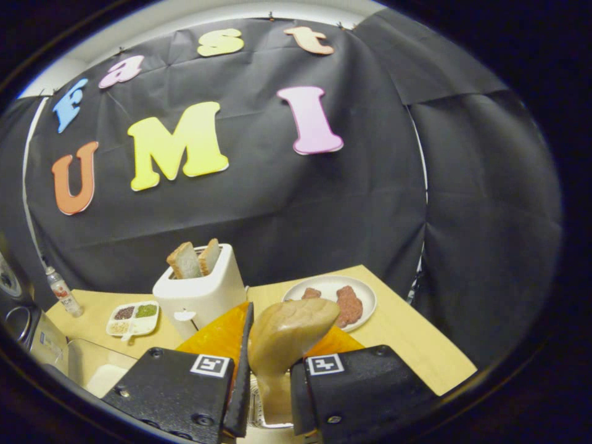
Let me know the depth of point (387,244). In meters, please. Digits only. 0.711
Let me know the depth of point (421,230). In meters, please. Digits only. 0.724
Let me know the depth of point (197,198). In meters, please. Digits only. 0.574
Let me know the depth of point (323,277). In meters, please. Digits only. 0.482
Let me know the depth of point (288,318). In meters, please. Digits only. 0.072
